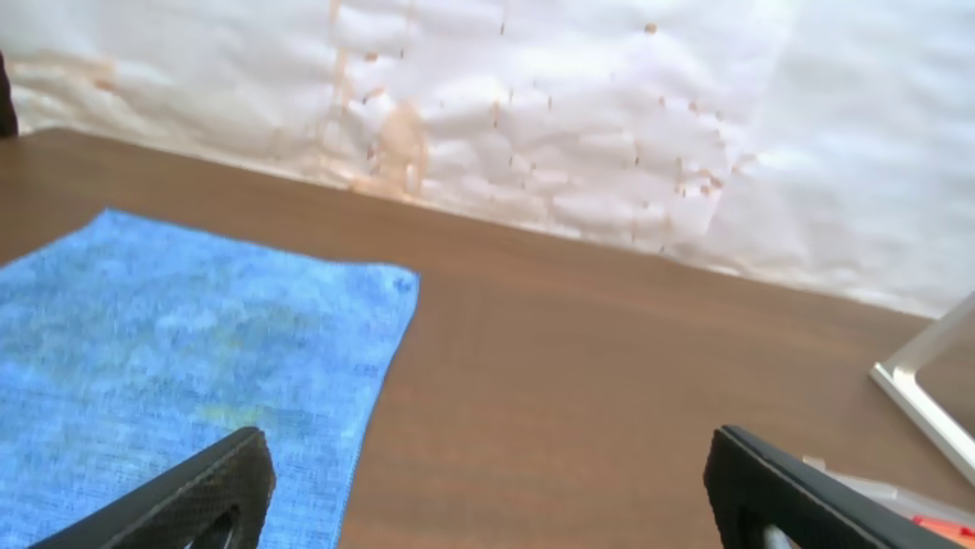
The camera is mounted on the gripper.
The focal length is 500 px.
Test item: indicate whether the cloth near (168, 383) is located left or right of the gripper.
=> left
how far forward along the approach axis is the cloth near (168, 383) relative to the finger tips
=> approximately 0.158 m
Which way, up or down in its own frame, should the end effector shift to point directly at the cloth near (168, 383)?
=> down
